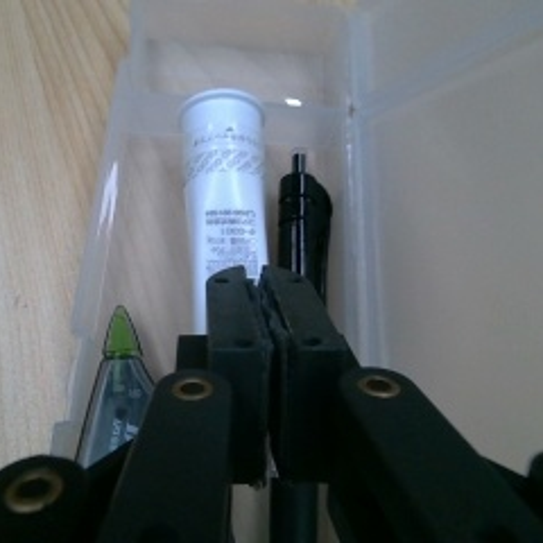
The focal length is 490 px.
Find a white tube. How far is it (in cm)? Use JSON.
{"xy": [220, 118], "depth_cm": 13.4}
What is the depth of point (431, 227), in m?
0.156
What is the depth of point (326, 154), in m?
0.163
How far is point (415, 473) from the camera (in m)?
0.054
